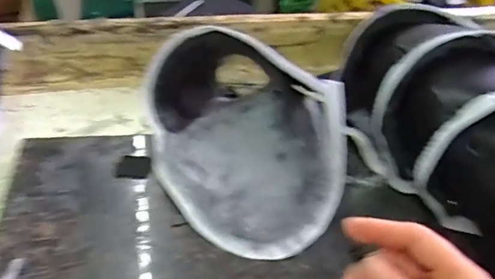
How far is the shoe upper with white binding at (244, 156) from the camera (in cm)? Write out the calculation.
Edges: (244, 33), (244, 257)
Real size ≈ 22.3 cm
Apparent size = 257 - 33 = 224 px
Focal length ≈ 460 px
Distance = focal length × real size / apparent size = 460 × 22.3 / 224 = 45.8 cm
